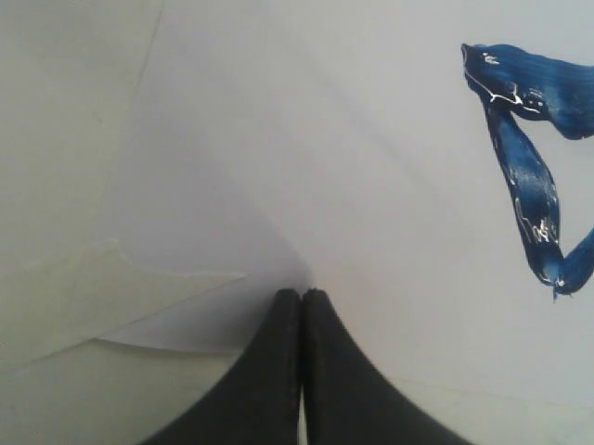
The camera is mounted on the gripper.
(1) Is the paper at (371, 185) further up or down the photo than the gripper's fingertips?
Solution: up
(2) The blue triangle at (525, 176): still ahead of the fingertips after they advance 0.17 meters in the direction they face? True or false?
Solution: false
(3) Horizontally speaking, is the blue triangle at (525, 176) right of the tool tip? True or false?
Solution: true
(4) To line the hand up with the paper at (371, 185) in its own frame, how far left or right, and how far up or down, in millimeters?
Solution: 23 millimeters right and 25 millimeters up
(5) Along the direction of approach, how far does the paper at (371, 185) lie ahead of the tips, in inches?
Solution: around 1.5 inches
